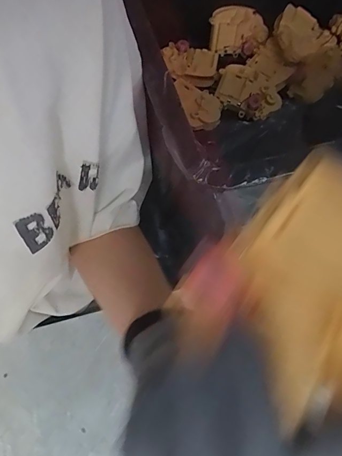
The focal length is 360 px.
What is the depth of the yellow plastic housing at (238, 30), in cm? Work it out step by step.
Edge pixels: (210, 31), (268, 31)
True span ≈ 9.3 cm
Span in the image = 268 − 210 = 58 px
Depth = focal length × true span ÷ span in the image = 360 × 9.3 ÷ 58 = 57.7 cm
